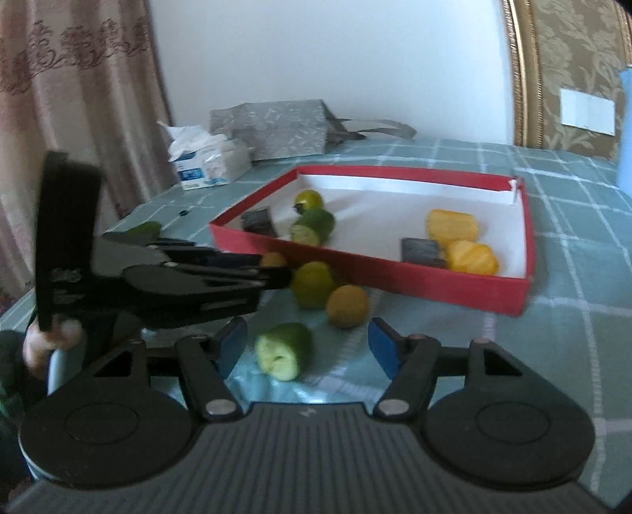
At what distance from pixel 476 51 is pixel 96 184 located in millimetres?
840

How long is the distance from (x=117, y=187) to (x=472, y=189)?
1.162 m

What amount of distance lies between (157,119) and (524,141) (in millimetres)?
1328

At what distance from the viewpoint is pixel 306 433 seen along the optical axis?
49 mm

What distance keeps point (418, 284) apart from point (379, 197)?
0.188m

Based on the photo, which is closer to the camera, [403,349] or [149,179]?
[403,349]

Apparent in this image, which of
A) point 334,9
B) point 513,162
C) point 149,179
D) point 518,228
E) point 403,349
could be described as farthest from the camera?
point 149,179

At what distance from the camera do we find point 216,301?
0.516 feet

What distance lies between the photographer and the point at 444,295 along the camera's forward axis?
19.8 cm

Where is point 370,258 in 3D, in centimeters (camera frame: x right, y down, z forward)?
(4.7, 0.6, 21.6)

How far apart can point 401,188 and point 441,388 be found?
281mm

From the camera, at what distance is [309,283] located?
0.710ft

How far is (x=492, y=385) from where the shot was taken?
5.7 cm

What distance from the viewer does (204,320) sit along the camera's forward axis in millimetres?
153

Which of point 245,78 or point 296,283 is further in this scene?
point 245,78

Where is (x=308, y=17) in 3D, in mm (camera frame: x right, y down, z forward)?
(4, -692, 677)

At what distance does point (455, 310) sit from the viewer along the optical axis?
19.5 centimetres

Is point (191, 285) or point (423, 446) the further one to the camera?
point (191, 285)

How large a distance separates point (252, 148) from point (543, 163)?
1.978 feet

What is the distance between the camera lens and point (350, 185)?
0.407 meters

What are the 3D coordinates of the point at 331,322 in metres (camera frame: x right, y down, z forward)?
(0.017, 0.051, 0.205)

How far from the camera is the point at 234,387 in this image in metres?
0.176

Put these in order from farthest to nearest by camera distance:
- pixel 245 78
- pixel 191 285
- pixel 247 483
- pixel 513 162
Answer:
pixel 245 78 → pixel 513 162 → pixel 191 285 → pixel 247 483
